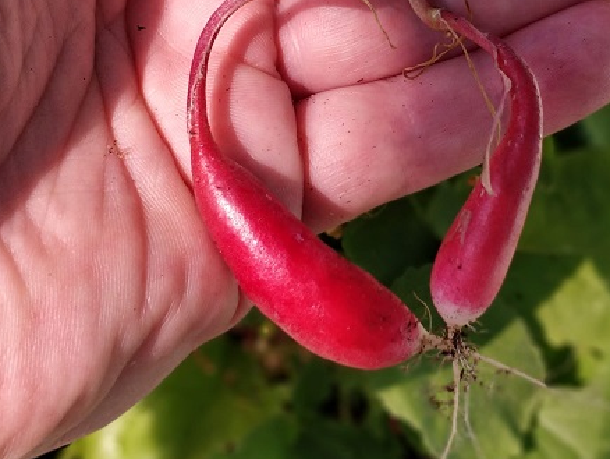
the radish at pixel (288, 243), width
0.5 in.
